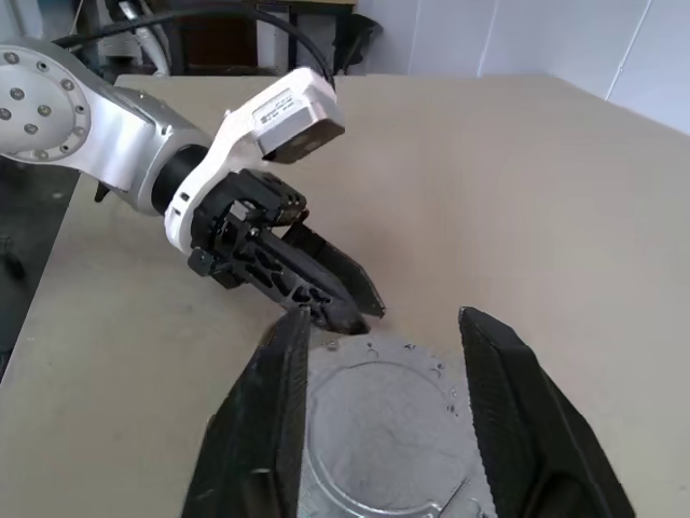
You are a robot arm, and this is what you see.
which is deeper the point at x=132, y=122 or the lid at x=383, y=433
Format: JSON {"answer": "point at x=132, y=122"}
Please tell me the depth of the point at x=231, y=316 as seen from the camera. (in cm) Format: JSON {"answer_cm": 24.5}
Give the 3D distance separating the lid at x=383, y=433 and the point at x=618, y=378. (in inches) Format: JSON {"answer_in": 6.6}
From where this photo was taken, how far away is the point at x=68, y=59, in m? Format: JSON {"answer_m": 0.208}
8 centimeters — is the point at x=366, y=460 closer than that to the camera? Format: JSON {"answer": false}
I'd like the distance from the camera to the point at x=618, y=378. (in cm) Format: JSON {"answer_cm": 23.1}
